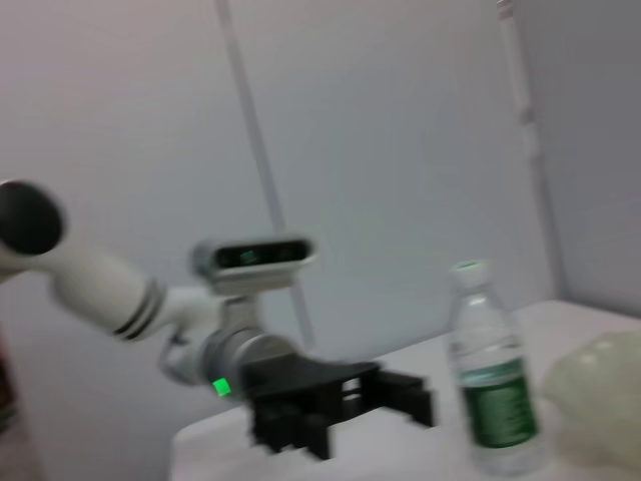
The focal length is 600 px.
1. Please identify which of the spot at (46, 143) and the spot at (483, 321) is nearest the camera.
The spot at (483, 321)
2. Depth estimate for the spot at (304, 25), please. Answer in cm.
Approx. 86 centimeters
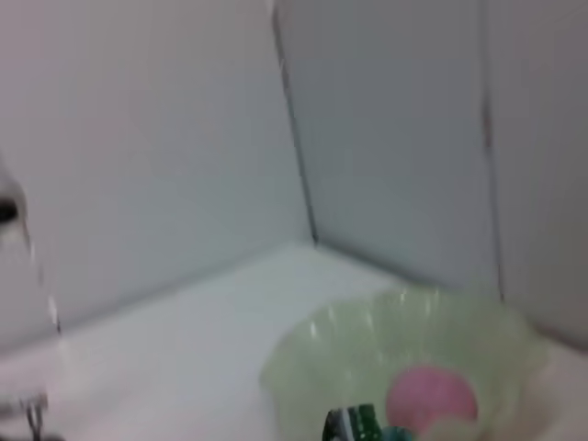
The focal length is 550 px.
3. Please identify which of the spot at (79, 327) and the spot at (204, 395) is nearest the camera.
The spot at (204, 395)
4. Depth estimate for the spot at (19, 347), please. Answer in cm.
Approx. 75 centimeters
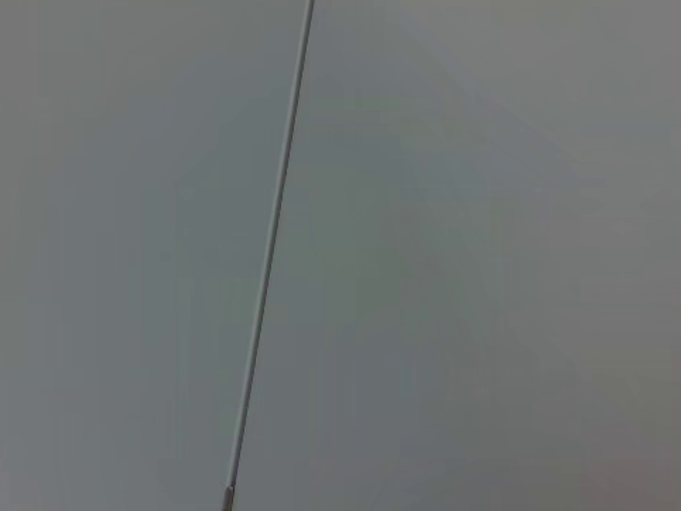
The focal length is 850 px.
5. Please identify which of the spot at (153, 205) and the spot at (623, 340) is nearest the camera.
The spot at (623, 340)
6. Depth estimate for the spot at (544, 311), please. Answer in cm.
Approx. 34 centimeters
